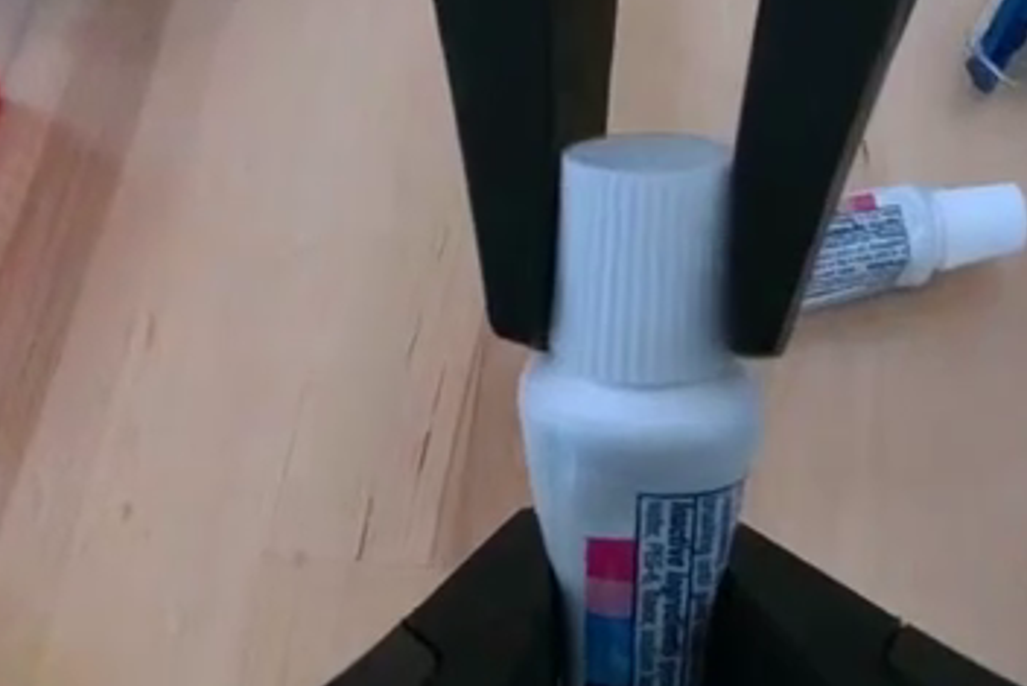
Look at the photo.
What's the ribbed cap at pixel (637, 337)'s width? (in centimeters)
1.3 cm
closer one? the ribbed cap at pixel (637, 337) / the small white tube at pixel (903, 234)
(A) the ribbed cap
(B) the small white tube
A
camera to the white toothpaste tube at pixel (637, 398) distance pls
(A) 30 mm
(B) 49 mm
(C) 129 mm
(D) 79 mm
D
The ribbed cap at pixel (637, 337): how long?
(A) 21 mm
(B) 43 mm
A
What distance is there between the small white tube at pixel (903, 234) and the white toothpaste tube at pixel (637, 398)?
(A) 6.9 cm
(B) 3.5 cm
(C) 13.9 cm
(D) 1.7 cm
C
